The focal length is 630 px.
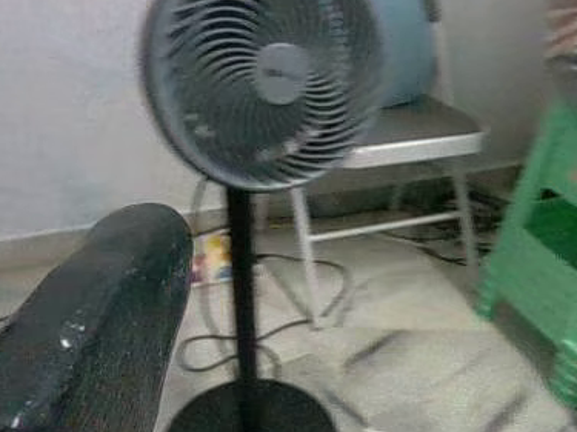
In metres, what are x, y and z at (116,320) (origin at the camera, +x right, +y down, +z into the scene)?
(-0.019, 0.012, 0.072)

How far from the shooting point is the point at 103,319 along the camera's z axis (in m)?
0.069

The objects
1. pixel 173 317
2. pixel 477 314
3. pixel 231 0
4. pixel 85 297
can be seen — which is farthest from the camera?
pixel 477 314

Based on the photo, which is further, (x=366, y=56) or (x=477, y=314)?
(x=477, y=314)

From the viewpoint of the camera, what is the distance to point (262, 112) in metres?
0.644

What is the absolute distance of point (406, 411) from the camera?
3.546 feet

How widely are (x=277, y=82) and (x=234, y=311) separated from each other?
14.36 inches

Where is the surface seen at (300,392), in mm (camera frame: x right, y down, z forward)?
(23, 304, 1082)

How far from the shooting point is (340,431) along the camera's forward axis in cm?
104.5

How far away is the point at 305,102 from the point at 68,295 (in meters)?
0.600

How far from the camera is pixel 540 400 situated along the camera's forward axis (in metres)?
1.103

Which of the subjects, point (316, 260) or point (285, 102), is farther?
point (316, 260)

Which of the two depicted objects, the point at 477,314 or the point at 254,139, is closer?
the point at 254,139

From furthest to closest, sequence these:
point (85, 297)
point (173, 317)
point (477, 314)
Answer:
1. point (477, 314)
2. point (173, 317)
3. point (85, 297)

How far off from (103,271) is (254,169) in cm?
58.7

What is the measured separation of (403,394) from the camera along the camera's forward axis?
111.5 centimetres

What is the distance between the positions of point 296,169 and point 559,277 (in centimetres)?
66.0

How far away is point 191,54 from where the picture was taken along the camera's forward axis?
0.599m

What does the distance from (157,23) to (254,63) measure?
0.098 metres

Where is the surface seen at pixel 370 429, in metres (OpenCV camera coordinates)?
(0.138, 0.360, 1.048)

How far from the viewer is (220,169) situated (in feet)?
2.112

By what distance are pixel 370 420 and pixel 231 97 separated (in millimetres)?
668

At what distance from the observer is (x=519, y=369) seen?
1.168 m
